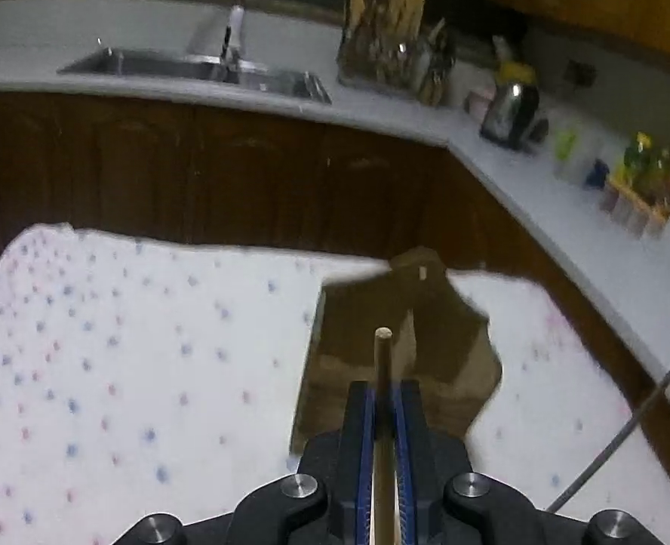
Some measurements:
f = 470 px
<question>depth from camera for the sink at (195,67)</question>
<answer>144cm</answer>
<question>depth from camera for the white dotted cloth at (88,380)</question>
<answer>42cm</answer>
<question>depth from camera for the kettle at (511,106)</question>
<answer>144cm</answer>
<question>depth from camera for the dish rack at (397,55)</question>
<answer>156cm</answer>
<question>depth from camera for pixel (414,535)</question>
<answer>7cm</answer>
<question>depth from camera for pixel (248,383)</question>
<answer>47cm</answer>
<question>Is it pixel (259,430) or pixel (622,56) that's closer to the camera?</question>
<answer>pixel (259,430)</answer>
